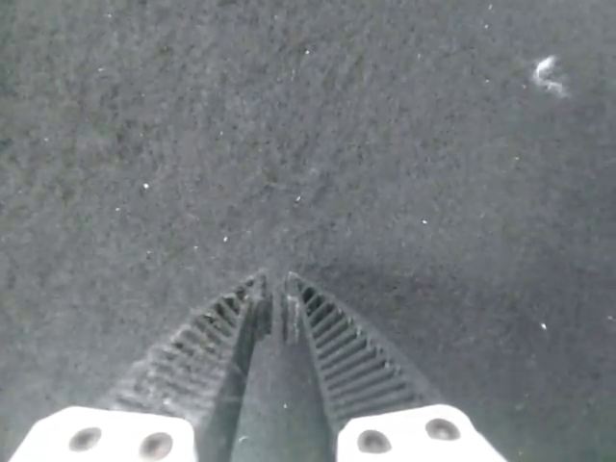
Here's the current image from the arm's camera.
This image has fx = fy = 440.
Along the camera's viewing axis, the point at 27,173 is 0.14 metres out.
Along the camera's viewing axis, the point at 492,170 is 0.13 metres out.
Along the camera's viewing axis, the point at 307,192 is 0.14 metres out.
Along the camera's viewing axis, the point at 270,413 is 0.13 metres out.
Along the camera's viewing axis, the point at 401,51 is 0.14 metres out.
